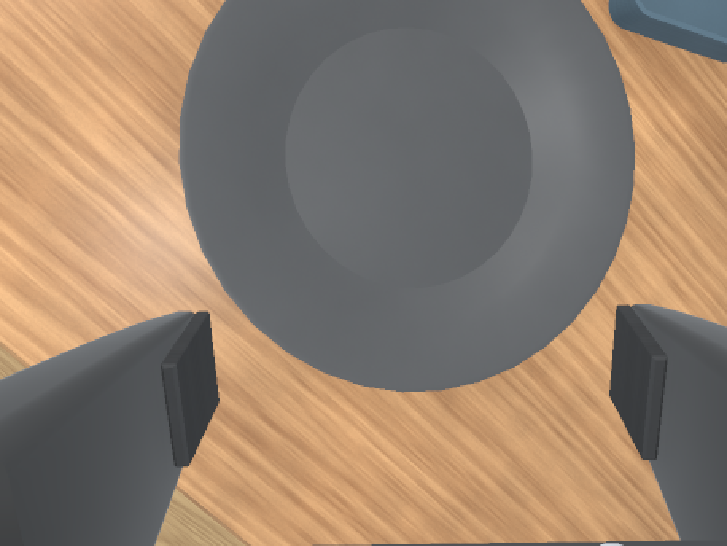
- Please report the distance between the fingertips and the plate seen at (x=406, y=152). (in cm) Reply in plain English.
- roughly 22.6 centimetres
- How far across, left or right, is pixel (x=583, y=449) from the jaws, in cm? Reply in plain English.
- 8.9 centimetres right to line up with pixel (x=583, y=449).
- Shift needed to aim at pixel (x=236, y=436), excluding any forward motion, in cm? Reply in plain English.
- 7.7 centimetres left and 12.4 centimetres down should do it.
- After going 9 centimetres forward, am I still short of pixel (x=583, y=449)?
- yes
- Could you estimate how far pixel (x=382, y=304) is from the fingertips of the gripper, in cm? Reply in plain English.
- Roughly 21.2 centimetres.
